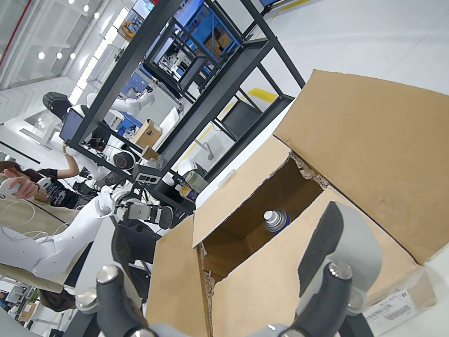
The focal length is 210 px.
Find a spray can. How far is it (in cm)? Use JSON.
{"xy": [275, 219], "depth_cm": 31.6}
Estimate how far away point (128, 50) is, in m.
0.63
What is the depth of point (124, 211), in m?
0.52
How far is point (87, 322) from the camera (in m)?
0.07
